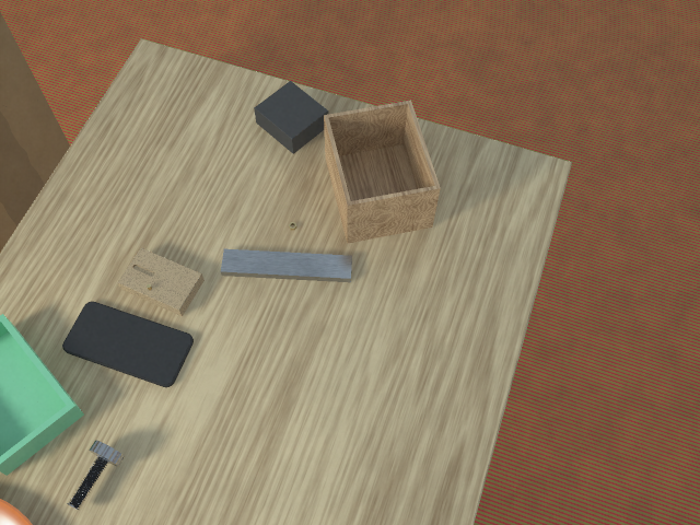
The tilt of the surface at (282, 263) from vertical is 90 degrees.
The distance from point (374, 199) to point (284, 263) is 5.9 inches.
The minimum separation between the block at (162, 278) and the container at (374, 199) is 7.7 inches.
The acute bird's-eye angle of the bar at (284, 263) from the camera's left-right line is 3 degrees.
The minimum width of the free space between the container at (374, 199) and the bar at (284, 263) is 1.0 inches.
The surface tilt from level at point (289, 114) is 0 degrees.
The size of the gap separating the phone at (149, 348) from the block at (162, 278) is 0.8 inches.
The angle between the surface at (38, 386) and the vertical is 90 degrees.
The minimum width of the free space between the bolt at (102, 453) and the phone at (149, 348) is 3.5 inches.
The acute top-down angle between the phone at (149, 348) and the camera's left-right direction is 19 degrees.
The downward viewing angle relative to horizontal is 62 degrees.
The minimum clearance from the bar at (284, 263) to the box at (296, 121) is 6.6 inches.
